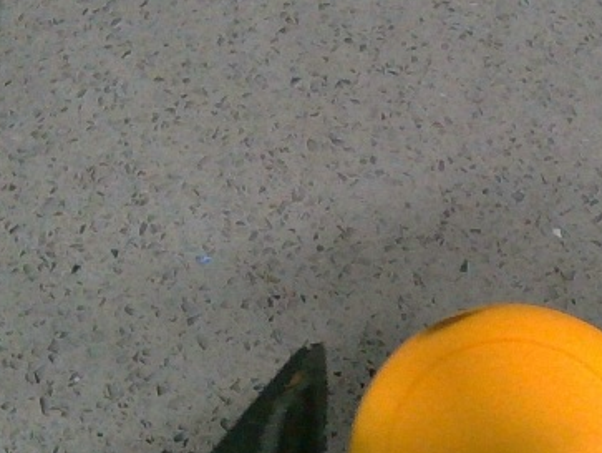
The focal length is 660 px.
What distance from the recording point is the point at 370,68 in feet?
0.669

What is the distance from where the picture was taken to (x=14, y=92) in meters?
0.206

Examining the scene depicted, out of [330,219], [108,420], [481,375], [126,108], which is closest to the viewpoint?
[481,375]

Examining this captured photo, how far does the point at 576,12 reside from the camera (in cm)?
20.9

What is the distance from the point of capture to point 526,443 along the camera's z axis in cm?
7.0

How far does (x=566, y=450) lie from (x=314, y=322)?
10.2cm

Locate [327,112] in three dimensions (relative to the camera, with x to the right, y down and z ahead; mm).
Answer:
(8, -34, 197)

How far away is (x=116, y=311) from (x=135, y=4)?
0.341ft

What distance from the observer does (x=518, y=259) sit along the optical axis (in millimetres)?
171

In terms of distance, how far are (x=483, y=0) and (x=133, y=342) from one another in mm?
151

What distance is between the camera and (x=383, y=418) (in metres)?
0.078

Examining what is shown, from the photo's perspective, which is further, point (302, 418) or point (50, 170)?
point (50, 170)

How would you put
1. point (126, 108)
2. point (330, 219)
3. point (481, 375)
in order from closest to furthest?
point (481, 375) → point (330, 219) → point (126, 108)

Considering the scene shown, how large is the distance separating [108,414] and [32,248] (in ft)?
0.163

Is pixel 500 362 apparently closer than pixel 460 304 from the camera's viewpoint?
Yes

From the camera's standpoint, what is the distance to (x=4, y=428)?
161 mm

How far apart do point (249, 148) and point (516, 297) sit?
0.085m

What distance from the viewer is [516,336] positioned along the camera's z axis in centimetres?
7.7

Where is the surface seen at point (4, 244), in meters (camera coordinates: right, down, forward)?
(-0.076, 0.005, 0.183)

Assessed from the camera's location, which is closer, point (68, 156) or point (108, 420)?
point (108, 420)

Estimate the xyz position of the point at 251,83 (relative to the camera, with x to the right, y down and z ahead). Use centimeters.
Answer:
(-1.4, -4.3, 20.3)

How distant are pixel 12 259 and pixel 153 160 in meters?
0.044

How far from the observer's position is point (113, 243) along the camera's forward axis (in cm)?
18.2
